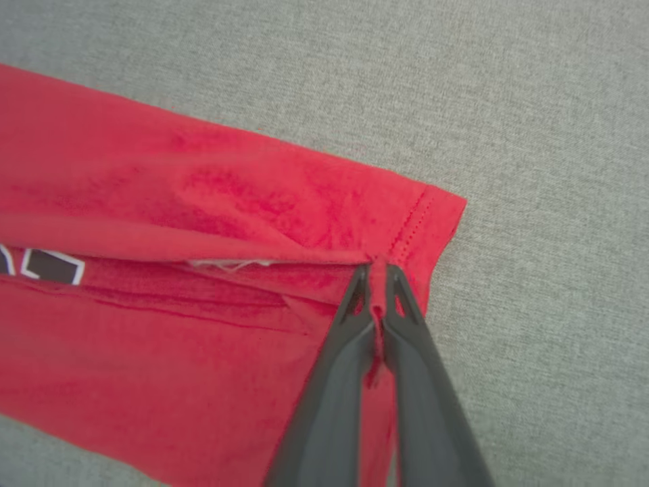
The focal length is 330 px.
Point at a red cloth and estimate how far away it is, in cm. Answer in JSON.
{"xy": [142, 354], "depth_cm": 12.8}
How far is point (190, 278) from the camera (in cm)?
13.2
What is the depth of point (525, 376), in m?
0.130
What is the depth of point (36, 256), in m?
0.133
